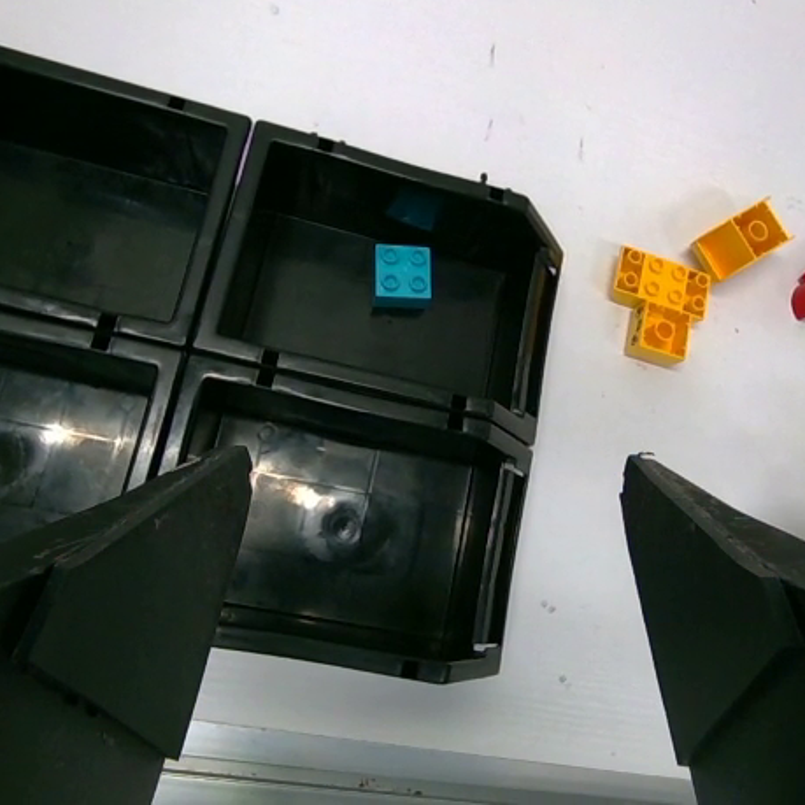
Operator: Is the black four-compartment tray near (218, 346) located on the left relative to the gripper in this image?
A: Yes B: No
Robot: A
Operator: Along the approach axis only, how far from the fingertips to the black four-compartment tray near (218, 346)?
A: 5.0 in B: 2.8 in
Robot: A
